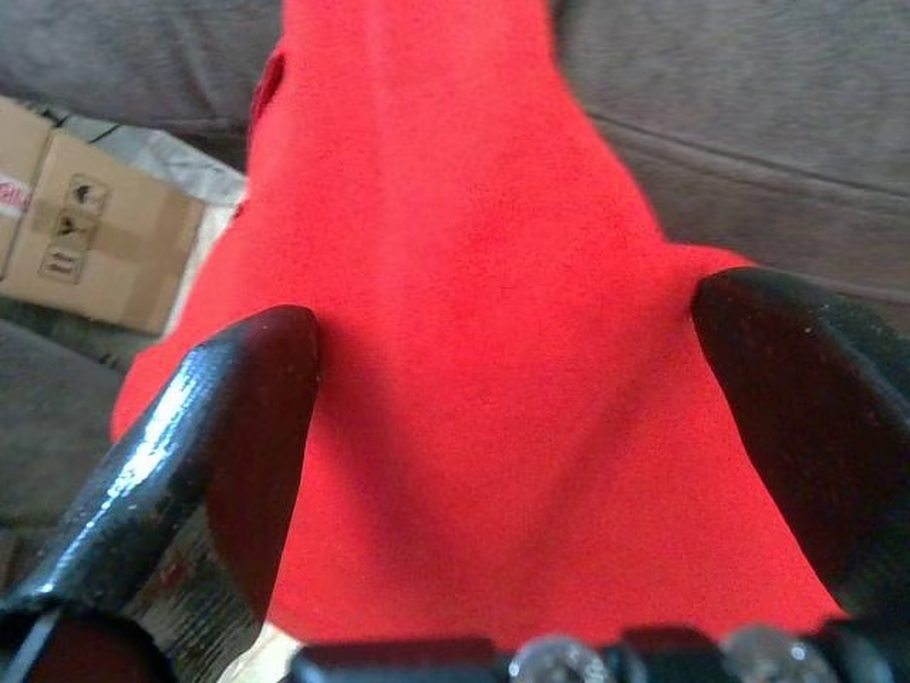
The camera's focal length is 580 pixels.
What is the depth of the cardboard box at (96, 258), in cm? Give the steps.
Real size ≈ 22.9 cm
Endpoints: (79, 312), (127, 166)
Size in the image = √((127 - 79)² + (312 - 166)²) = 154 px
Depth = focal length × real size / size in the image = 580 × 22.9 / 154 = 86.2 cm
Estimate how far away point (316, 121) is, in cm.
10.4
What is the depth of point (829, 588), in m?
0.07
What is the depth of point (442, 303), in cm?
9.7
